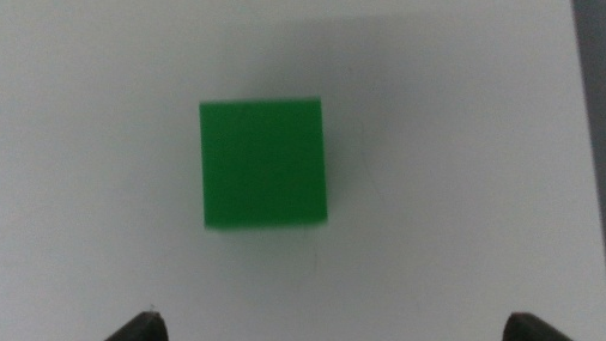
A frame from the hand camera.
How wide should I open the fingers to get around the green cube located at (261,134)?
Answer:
5.0cm
